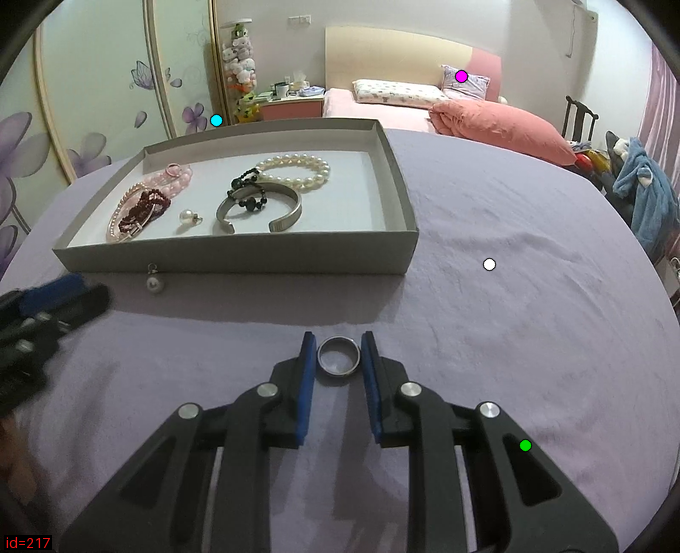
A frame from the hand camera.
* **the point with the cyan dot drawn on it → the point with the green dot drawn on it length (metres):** 2.343
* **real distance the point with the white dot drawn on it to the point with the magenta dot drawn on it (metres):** 2.159
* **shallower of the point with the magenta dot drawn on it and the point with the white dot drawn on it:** point with the white dot drawn on it
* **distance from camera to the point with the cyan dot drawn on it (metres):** 1.671
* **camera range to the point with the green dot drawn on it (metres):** 0.047
